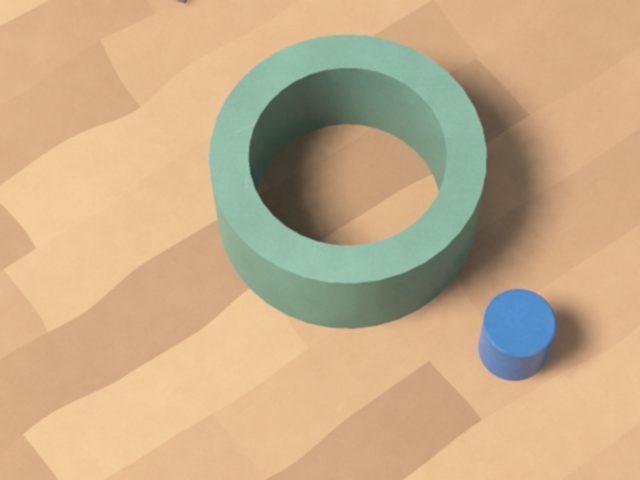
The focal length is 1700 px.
Straight-line distance, pixel (224,397) to the cylinder at (516,334)? Tell me briefly.

About 116mm apart.

Guess how far the cylinder at (516,334) is from the lens. Tell me briefly.

Close to 639mm.

Compute the depth of pixel (224,397) in camera coordinates. Answer in a sentence.

I'd estimate 662mm.

How far does the camera sit from pixel (29,228)? Tell me briefly.

Close to 692mm.

Next, the distance between pixel (323,311) and pixel (282,67). Tell me briefly.

Estimated: 97mm.

What's the range from the camera to pixel (526,392)? Tell me briefly.

661mm.

Can you tell how far pixel (17,30) is from the camera? Answer in a sentence.

It's about 729mm away.

